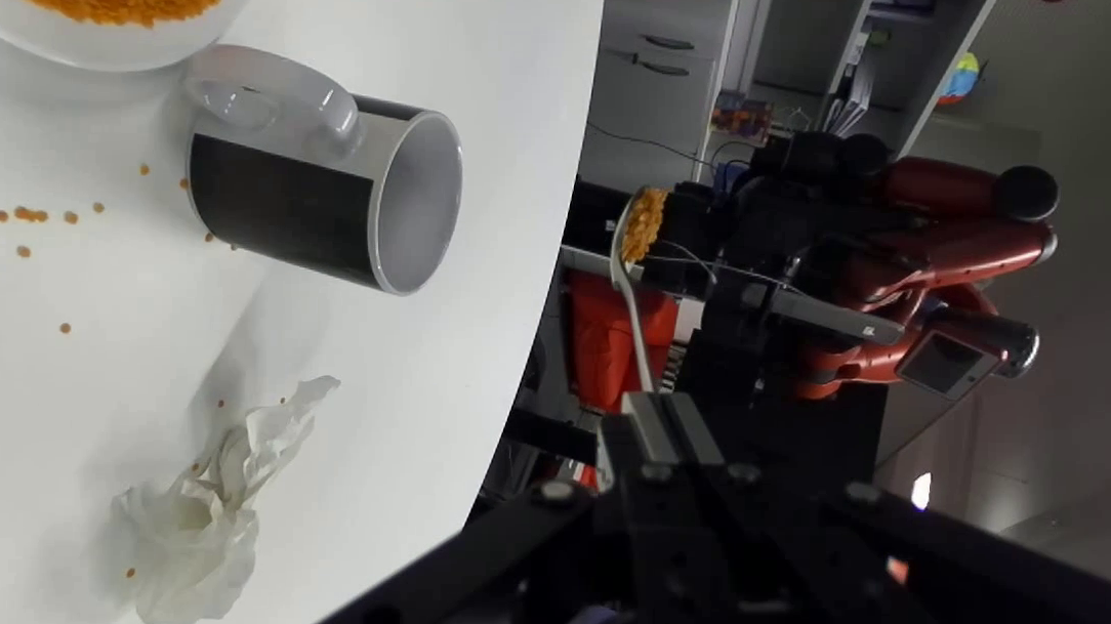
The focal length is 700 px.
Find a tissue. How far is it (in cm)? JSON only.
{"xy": [191, 522], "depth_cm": 36.7}
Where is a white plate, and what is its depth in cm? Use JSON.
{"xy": [118, 48], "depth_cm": 25.2}
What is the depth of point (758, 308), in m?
2.015
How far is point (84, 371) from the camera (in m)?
0.297
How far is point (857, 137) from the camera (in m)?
1.761
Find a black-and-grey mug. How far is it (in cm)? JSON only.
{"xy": [323, 163], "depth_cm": 29.4}
